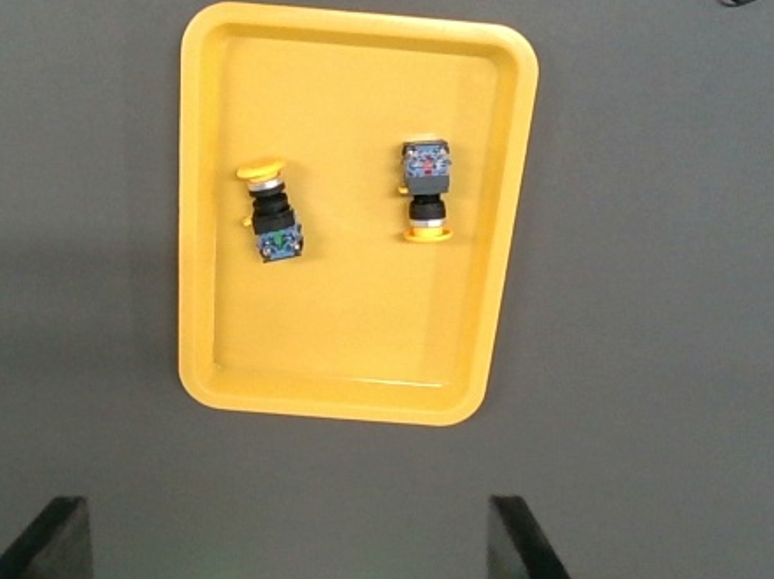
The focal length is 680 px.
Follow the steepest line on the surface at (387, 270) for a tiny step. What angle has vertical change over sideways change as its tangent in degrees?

Around 0°.

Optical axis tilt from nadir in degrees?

Around 20°.

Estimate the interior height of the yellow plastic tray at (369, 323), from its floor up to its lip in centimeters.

Around 2.9 centimeters.

